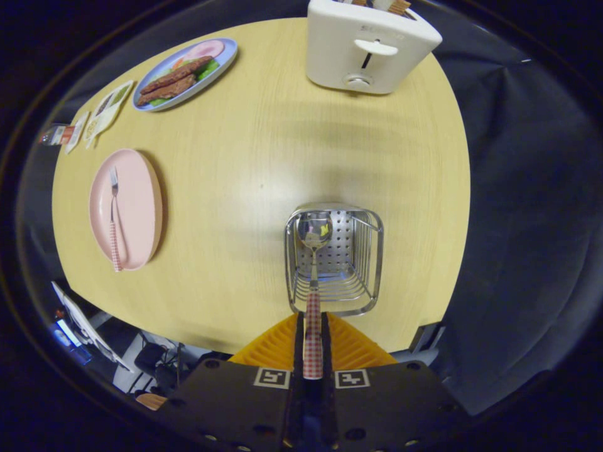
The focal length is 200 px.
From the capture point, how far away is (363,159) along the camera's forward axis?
0.24 m

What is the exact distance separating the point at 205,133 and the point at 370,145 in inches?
8.94

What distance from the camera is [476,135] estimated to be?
44.0cm

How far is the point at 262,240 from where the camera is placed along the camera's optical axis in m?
0.26

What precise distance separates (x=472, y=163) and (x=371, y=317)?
28.11 inches

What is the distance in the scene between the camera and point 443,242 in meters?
0.25

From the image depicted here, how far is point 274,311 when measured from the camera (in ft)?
0.91

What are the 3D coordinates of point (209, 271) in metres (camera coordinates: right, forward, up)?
(-0.135, 0.266, -0.074)

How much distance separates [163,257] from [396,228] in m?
0.35

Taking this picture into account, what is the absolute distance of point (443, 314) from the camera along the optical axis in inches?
10.89

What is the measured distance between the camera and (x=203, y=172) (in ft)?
0.79

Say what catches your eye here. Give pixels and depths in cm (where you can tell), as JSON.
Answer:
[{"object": "steel spoon", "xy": [314, 294]}, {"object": "silver wire cutlery holder", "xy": [333, 260]}, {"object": "pale wooden bench", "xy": [266, 144], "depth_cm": 23.7}, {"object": "white toaster", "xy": [367, 45]}]

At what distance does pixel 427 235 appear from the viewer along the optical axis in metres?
0.25

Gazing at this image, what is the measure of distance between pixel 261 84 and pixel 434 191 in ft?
1.01

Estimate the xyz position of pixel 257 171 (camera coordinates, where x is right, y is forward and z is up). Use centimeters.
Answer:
(-5.7, 24.3, 7.9)

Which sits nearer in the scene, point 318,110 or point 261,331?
point 318,110
